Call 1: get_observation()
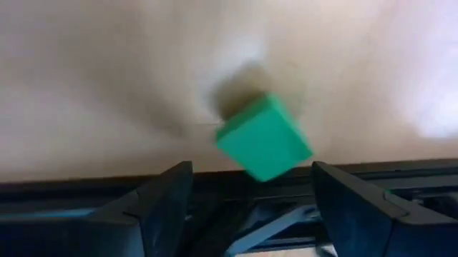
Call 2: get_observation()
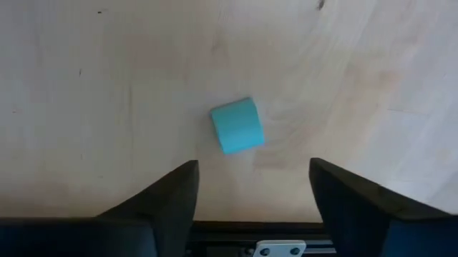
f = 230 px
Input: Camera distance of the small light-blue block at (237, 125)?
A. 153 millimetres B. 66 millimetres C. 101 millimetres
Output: A
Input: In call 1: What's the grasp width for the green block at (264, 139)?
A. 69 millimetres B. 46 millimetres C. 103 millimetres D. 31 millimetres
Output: D
